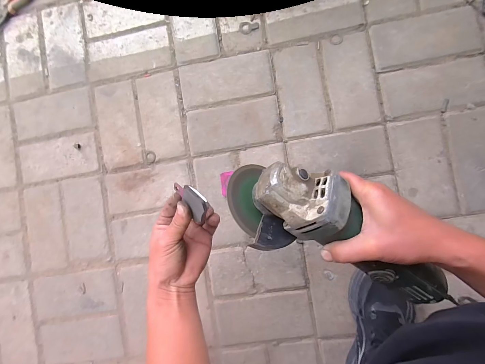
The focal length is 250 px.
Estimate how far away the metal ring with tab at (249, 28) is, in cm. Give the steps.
Endpoints: (238, 28), (259, 28)
True span ≈ 4.3 cm
Span in the image = 259 − 238 = 21 px
Distance from the camera = focal length × true span / span in the image = 250 × 4.3 / 21 = 51.2 cm
